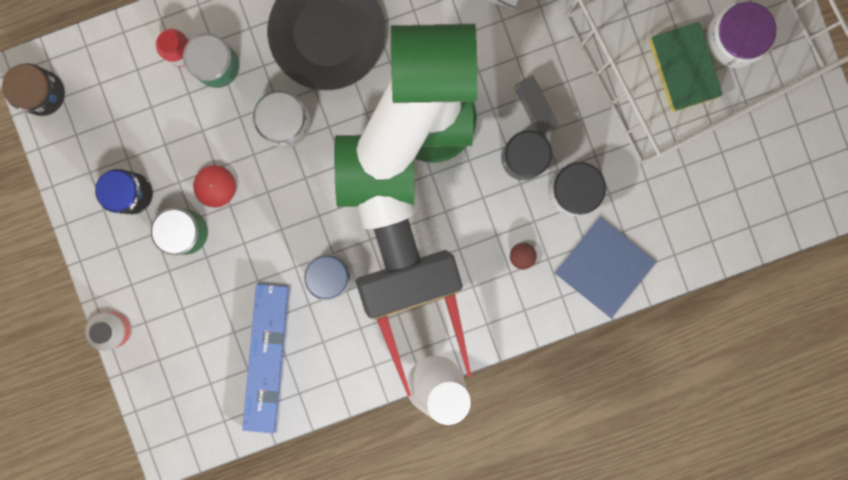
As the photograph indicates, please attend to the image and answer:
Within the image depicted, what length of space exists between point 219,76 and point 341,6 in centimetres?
22.9

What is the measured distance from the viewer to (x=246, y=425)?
2457mm

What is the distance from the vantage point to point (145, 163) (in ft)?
8.18

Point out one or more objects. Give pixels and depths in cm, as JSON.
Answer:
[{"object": "can", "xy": [577, 189], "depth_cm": 238.2}, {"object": "box", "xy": [265, 358], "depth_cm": 245.7}]

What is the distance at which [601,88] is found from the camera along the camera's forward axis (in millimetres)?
2488

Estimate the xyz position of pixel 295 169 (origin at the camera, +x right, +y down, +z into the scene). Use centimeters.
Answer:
(-18.7, -10.2, 249.3)

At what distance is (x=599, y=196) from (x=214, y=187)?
0.54 metres

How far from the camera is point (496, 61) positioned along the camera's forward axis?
2.49 m

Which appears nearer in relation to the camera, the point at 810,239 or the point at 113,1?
the point at 810,239

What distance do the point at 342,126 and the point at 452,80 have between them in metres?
0.45

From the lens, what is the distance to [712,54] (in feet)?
8.13

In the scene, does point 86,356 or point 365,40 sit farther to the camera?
point 86,356

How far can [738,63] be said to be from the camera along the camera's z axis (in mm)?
2431

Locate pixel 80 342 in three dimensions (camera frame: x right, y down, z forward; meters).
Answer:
(-0.660, 0.197, 3.296)

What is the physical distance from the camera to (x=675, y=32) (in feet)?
8.06

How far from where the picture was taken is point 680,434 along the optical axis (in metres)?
3.30

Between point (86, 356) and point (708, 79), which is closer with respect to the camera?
point (708, 79)

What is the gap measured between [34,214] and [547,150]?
1.31 meters
